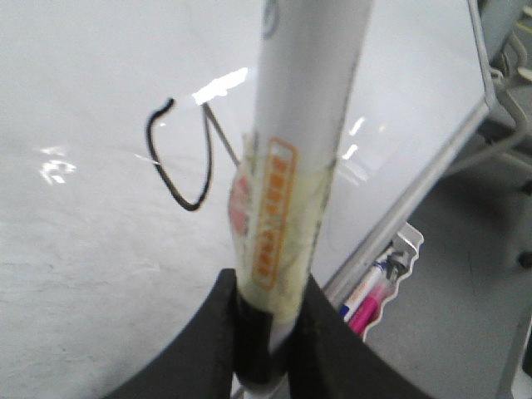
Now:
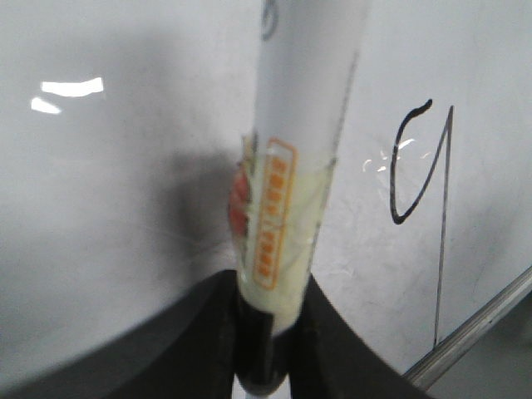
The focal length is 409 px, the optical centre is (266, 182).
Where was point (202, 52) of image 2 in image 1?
out of view
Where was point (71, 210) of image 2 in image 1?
out of view
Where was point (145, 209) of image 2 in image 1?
out of view
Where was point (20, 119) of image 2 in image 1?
out of view
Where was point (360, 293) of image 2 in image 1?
[179, 282]
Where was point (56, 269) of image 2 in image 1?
out of view
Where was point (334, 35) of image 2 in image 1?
[9, 84]
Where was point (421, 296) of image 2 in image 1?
hidden
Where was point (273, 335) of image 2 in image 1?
moved
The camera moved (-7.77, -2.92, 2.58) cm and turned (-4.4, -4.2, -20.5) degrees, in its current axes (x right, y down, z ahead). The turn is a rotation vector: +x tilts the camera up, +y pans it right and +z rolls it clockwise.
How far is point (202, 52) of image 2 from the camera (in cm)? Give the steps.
Match in image 1: out of view, so can't triangulate
Depth ≈ 9.9 cm
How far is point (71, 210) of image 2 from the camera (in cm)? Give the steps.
Match in image 1: out of view, so can't triangulate
Depth ≈ 9.2 cm
